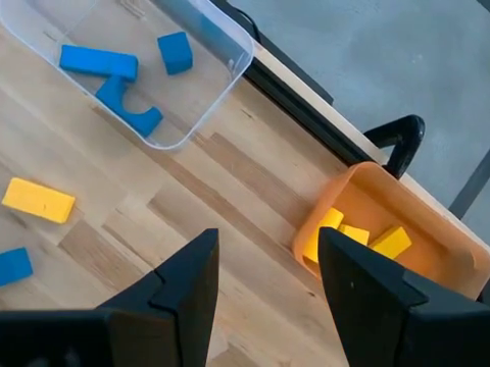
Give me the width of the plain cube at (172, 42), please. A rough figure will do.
0.03m
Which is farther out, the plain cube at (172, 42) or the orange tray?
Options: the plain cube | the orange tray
the orange tray
